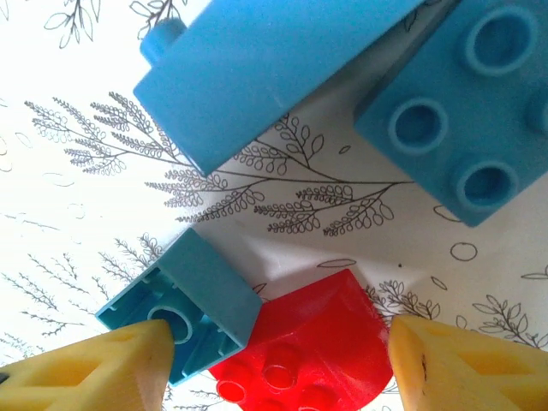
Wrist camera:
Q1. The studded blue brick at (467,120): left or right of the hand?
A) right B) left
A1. A

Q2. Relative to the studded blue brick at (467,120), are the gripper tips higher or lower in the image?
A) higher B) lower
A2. B

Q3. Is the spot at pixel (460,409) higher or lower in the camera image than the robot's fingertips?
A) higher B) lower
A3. B

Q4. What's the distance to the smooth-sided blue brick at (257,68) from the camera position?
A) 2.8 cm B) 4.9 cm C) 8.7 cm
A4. B

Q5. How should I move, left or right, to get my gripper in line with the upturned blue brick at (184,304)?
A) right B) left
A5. B

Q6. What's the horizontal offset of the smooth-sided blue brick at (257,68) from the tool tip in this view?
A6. 0.4 cm to the left

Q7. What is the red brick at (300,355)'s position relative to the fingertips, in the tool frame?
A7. 0.5 cm to the right / 0.3 cm down / 0.5 cm back

